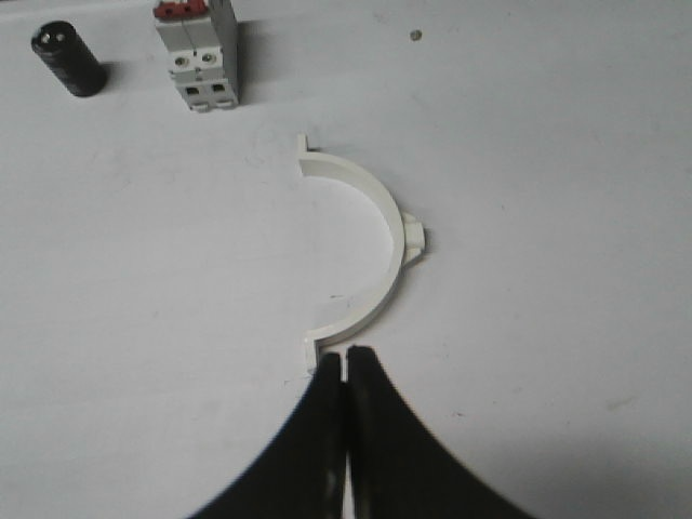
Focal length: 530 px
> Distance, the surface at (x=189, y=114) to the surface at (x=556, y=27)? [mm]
269 mm
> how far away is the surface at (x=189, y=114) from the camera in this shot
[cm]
37.9 cm
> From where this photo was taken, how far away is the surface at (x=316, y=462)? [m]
0.073 m
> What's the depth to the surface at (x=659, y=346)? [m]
0.293 m
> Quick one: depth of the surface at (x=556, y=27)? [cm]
38.5 cm
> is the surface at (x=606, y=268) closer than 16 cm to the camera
no
